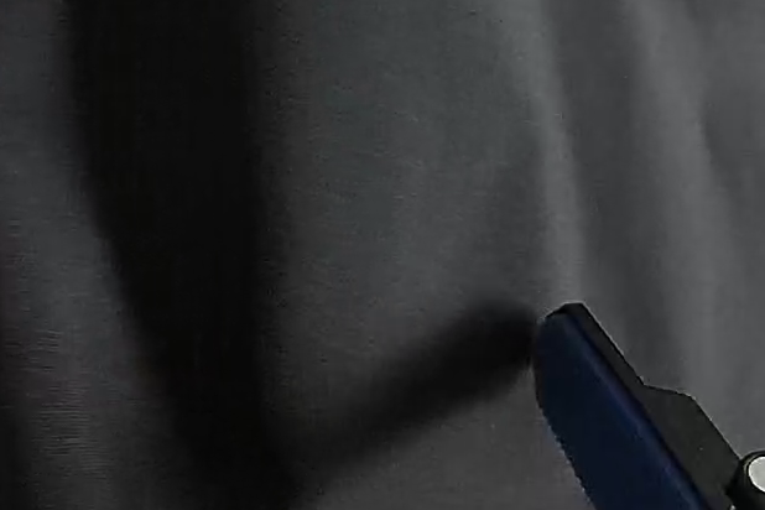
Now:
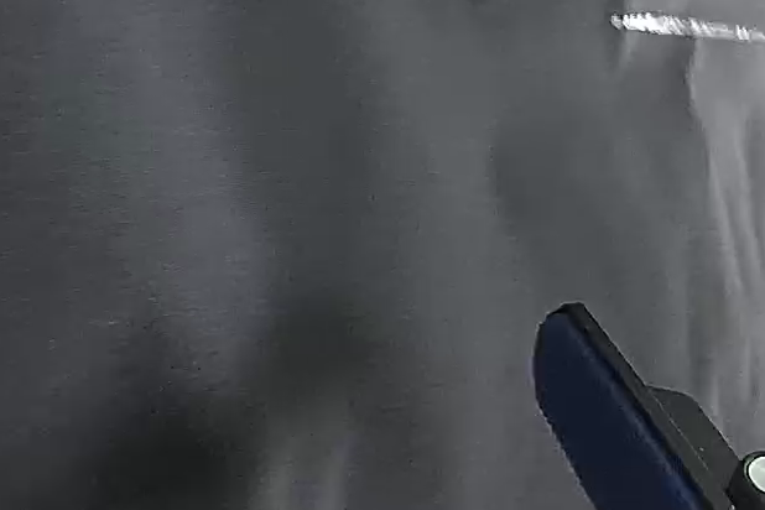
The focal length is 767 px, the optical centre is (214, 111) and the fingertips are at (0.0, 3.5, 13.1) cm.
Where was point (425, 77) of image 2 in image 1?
[660, 51]
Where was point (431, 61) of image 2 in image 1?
[663, 39]
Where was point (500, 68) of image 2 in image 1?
[706, 51]
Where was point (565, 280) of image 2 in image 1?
[754, 235]
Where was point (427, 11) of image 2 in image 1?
[660, 3]
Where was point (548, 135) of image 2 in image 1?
[739, 110]
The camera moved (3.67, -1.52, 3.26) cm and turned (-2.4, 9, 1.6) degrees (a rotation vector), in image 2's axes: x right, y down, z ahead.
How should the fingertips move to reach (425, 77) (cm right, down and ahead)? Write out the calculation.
Match in image 1: (660, 51)
Lens distortion: too large to triangulate
Estimated depth ≈ 12.6 cm
Right of the camera = (x - centre x) × depth / focal length = (425 - 214) × 12.6 / 767 = 3.5 cm
Down from the camera = (y - centre y) × depth / focal length = (77 - 111) × 12.6 / 767 = -0.6 cm
From the fingertips = (right, down, depth) - fingertips = (3.5, -0.6, 12.6) - (0.0, 3.5, 13.1) = (3.5, -4.1, -0.5) cm
Between the fingers? no
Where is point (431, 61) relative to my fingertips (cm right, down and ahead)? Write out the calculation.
Match in image 1: (663, 39)
Lens distortion: too large to triangulate
Estimated depth ≈ 12.7 cm
Right of the camera = (x - centre x) × depth / focal length = (431 - 214) × 12.7 / 767 = 3.6 cm
Down from the camera = (y - centre y) × depth / focal length = (61 - 111) × 12.7 / 767 = -0.8 cm
From the fingertips = (right, down, depth) - fingertips = (3.6, -0.8, 12.7) - (0.0, 3.5, 13.1) = (3.6, -4.3, -0.4) cm
Between the fingers? no
